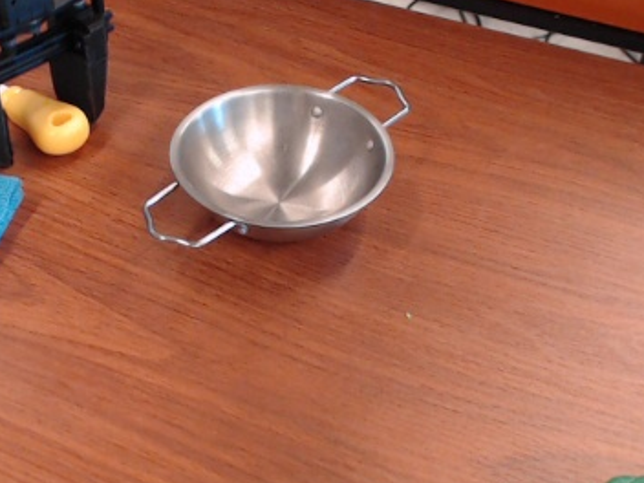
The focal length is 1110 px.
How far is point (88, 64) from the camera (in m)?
0.525
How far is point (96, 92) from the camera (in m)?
0.537
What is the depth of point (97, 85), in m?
0.535
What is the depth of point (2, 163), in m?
0.514
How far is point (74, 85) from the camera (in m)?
0.543
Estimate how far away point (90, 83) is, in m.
0.531
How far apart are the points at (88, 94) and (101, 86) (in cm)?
0.7
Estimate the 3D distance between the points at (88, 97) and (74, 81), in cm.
1.1
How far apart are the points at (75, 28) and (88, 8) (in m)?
0.011
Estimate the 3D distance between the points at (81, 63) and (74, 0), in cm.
3.3
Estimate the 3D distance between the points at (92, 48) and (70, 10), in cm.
2.1
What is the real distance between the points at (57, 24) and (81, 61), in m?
0.020
